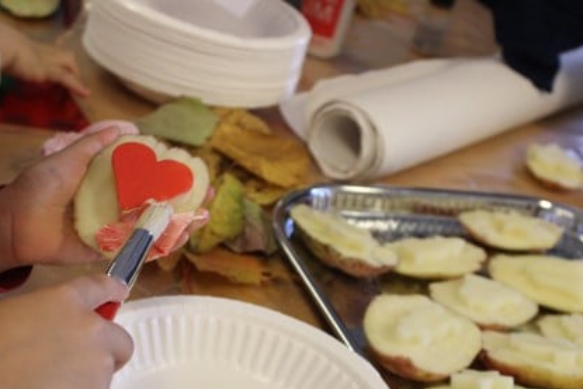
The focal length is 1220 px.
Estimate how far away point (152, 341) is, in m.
0.632
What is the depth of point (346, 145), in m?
0.906
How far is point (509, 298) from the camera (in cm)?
76.9
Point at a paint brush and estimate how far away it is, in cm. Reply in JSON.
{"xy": [108, 309], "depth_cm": 51.9}
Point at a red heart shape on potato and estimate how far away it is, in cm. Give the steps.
Location: (146, 176)
Edge pixels: (113, 169), (191, 184)
Size in the image = √((191 - 113)² + (184 - 169)²) = 79 px
Physical size ≈ 3.8 cm
Depth = focal length · physical size / size in the image = 1220 · 3.8 / 79 = 58.7 cm
